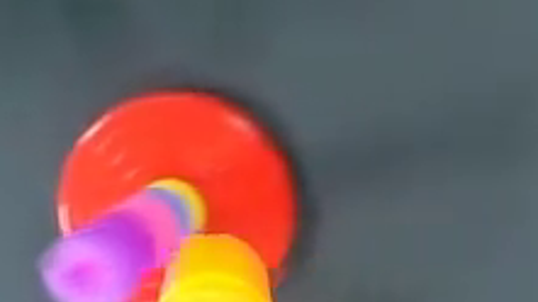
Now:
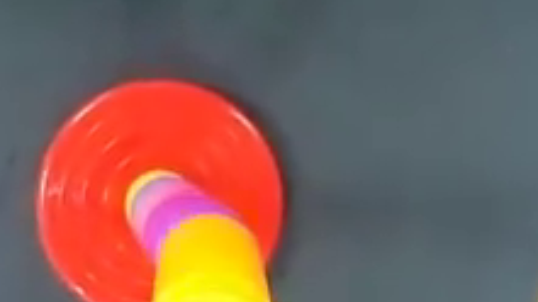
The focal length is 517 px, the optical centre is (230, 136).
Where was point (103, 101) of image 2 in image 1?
[93, 132]
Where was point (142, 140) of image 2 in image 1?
[136, 157]
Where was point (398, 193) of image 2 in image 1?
[409, 126]
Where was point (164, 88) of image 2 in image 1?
[138, 105]
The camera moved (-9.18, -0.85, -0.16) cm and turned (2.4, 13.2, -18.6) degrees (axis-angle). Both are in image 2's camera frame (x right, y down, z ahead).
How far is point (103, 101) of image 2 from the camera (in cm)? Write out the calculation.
In image 1: (93, 132)
Lens distortion: small
Without the rotation = (93, 132) rotated by (-2.4, -13.2, 18.6) degrees = (-37, 86)
Parallax in x = -37 − 103 = -140 px
Pixels from centre = -37 − 230 = -267 px
Depth = (focal length × move right − pixels from centre × move ahead) / parallax = (517 × (-9.18) − (-267) × (-0.16)) / (-140) = (-4746.06 − 42.72) / (-140) = -4788.78 / (-140) = 34.2 cm
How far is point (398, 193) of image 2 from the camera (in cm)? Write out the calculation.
In image 1: (409, 126)
Lens distortion: too large to triangulate
Depth ≈ 38.8 cm
